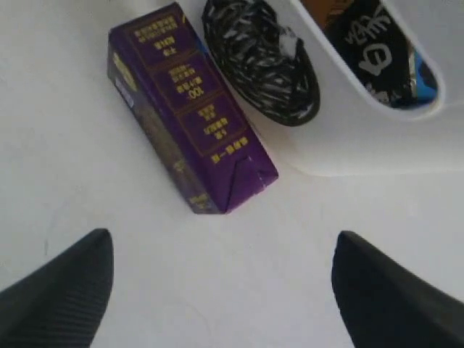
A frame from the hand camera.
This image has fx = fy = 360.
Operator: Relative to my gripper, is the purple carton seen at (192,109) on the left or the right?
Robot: Left
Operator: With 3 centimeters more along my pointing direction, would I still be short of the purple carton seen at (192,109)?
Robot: Yes
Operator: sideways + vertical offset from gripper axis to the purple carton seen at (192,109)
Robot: Left: 1.5 centimeters and up: 3.9 centimeters
